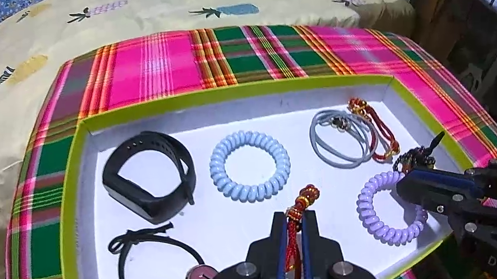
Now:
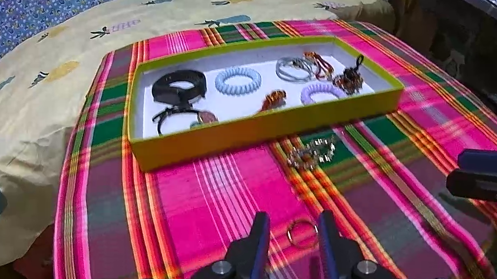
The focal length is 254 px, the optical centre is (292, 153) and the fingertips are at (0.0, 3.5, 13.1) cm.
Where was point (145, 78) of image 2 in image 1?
[94, 143]
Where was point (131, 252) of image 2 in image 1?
out of view
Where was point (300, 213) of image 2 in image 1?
out of view
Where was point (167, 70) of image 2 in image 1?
[130, 131]
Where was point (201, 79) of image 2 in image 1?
[185, 165]
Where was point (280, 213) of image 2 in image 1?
out of view
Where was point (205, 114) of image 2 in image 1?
[197, 270]
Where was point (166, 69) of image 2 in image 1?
[128, 128]
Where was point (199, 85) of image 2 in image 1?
[182, 182]
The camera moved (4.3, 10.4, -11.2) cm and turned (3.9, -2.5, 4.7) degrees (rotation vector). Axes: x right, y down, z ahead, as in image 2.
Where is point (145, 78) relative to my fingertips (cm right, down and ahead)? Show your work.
Same point in image 1: (94, 143)
Lens distortion: too large to triangulate
Depth by eye ≈ 26.0 cm
Right of the camera ≈ -17.8 cm
Down from the camera ≈ -9.1 cm
Offset = (right, down, depth) - fingertips = (-17.8, -9.1, 26.0) - (0.0, 3.5, 13.1) = (-17.8, -12.6, 12.9) cm
If I closed now, would that point be between the fingertips? no
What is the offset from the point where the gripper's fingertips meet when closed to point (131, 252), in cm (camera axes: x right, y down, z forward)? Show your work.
Same point in image 1: out of view, so can't triangulate
Depth by eye ≈ 13.5 cm
Right of the camera ≈ -10.8 cm
Down from the camera ≈ 6.7 cm
Offset = (right, down, depth) - fingertips = (-10.8, 6.7, 13.5) - (0.0, 3.5, 13.1) = (-10.8, 3.2, 0.4) cm
If I closed now, would that point be between the fingertips? no
